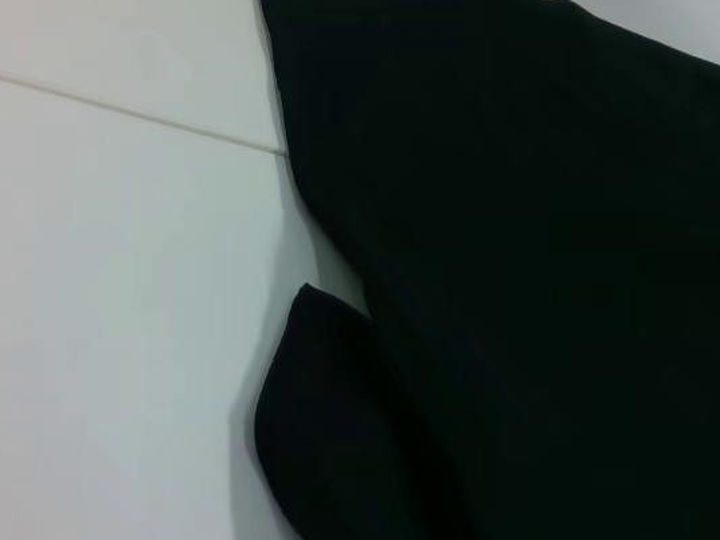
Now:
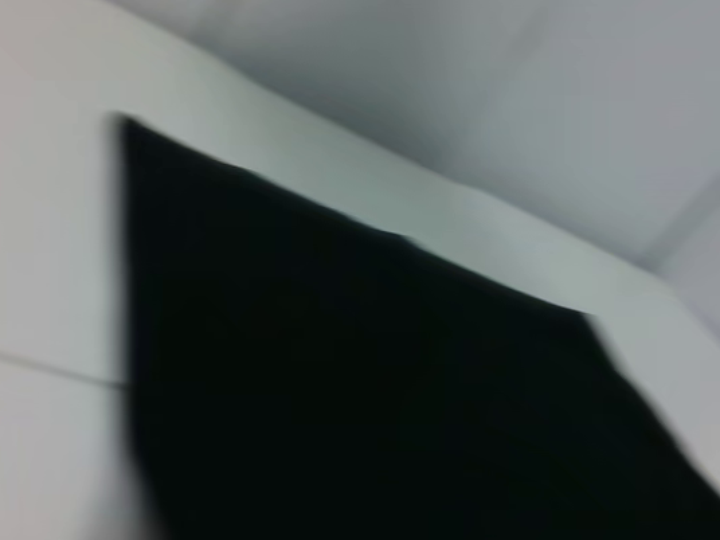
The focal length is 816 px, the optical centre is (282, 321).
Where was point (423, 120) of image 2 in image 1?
out of view
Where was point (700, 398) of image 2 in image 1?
out of view
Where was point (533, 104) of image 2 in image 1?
out of view
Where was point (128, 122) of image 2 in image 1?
out of view
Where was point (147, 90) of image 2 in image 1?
out of view
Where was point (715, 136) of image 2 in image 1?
out of view
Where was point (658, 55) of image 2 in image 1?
out of view
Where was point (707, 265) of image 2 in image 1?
out of view
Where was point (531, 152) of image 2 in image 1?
out of view
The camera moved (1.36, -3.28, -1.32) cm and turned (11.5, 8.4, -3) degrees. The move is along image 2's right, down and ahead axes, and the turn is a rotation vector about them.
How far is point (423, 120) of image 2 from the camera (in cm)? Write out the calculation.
Same point in image 1: out of view, so can't triangulate
Depth ≈ 97.3 cm
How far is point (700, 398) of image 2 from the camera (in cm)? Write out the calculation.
Same point in image 1: out of view, so can't triangulate
Depth ≈ 81.0 cm
